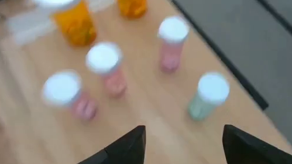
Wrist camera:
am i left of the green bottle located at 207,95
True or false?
true

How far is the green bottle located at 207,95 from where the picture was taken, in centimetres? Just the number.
15.6

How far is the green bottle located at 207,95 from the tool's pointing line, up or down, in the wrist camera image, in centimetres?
0.5 up

